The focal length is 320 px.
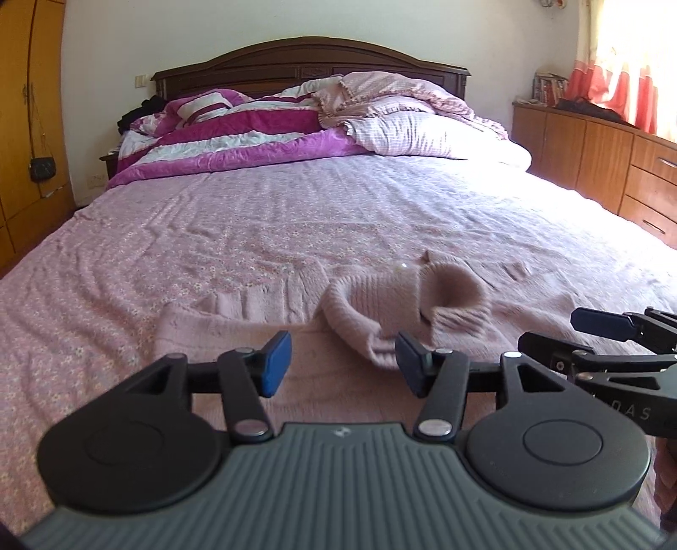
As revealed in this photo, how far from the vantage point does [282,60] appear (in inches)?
65.54

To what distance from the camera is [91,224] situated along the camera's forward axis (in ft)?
2.01

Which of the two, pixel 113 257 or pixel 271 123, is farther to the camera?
pixel 271 123

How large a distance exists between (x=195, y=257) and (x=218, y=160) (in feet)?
2.46

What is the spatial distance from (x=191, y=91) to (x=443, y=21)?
5.880 feet

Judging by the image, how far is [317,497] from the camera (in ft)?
0.14

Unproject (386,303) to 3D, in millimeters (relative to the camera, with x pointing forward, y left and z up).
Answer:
(254, -35, -35)

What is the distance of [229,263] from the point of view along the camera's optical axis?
415 mm

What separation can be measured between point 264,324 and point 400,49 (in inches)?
84.61

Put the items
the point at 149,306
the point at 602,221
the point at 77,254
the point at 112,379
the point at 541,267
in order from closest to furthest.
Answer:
the point at 112,379
the point at 149,306
the point at 541,267
the point at 77,254
the point at 602,221

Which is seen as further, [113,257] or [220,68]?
[220,68]

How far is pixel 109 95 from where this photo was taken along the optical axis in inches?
60.82

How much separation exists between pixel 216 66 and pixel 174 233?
1.66m

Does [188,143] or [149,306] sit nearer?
[149,306]

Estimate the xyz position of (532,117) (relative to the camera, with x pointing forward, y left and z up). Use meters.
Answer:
(1.855, -1.403, 1.066)

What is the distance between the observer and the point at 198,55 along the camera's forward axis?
1577 mm

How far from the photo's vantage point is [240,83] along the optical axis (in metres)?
1.68

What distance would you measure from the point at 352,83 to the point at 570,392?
1.66 meters

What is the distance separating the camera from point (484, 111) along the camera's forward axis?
6.683ft

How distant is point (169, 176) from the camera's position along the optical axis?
1.03 m

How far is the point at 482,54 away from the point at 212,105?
6.289 ft

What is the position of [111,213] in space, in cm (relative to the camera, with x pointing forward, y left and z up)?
(68.0, 63.1, 13.0)

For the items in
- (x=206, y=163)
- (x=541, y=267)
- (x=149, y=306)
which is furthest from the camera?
(x=206, y=163)
